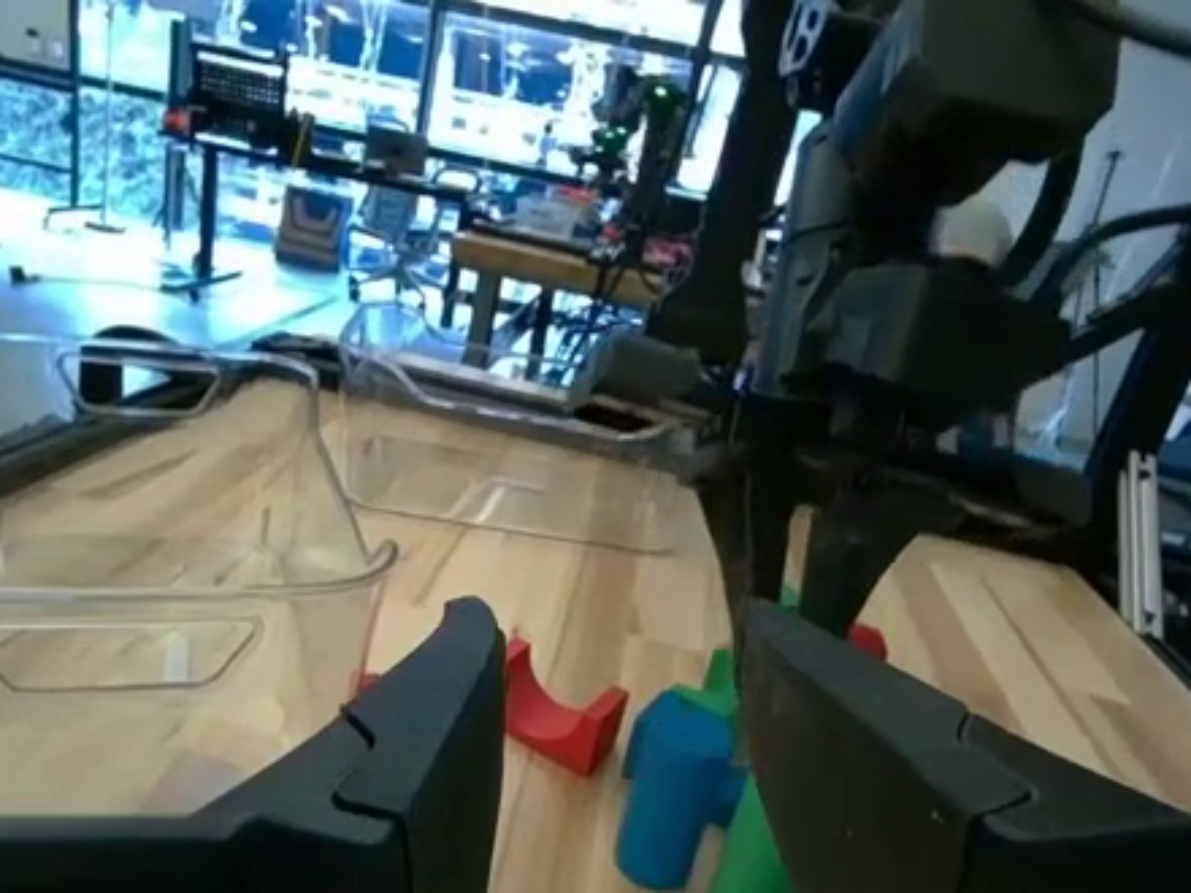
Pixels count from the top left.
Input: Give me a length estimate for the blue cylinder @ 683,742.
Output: Best guess, 0.067 m.
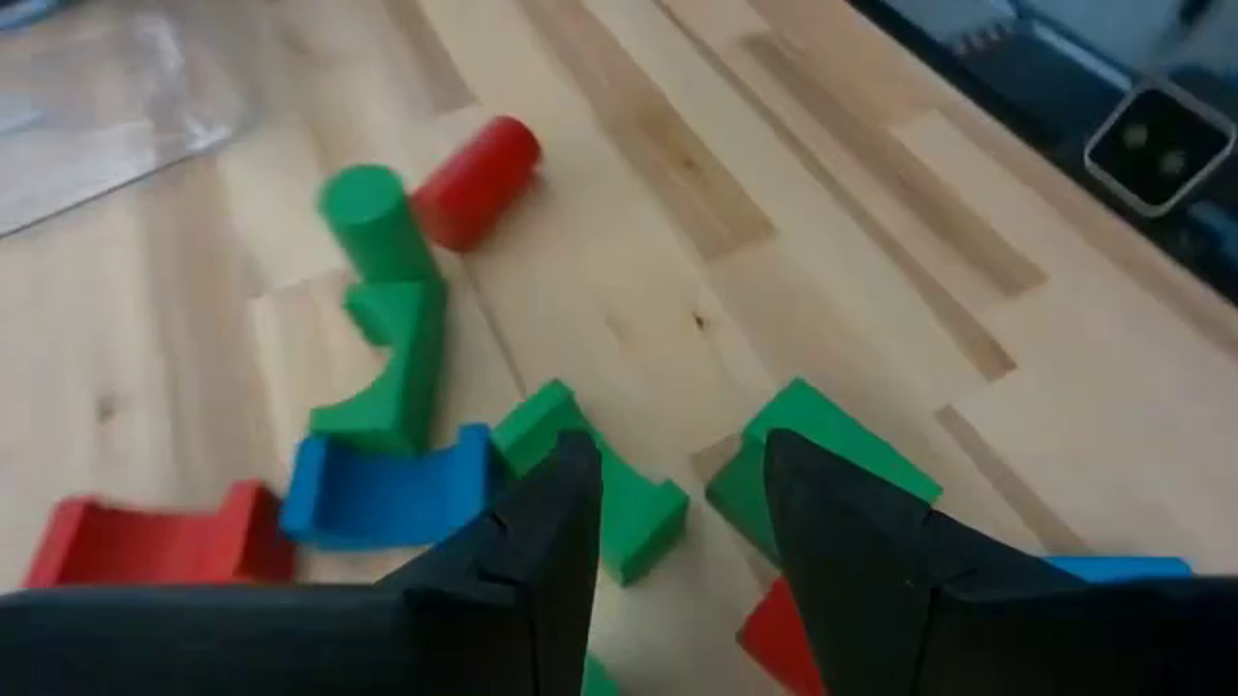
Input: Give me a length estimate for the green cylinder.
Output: Best guess, 0.041 m.
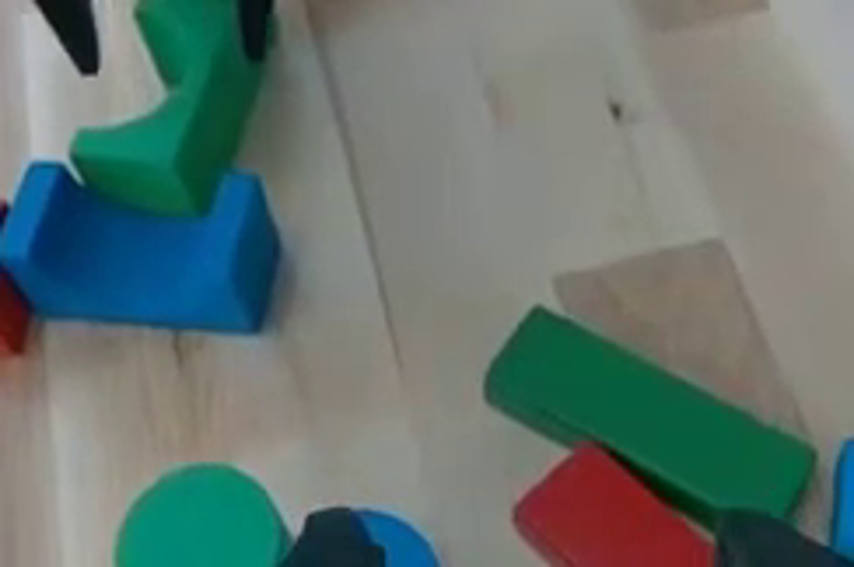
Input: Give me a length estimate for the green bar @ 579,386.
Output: Best guess, 0.075 m.
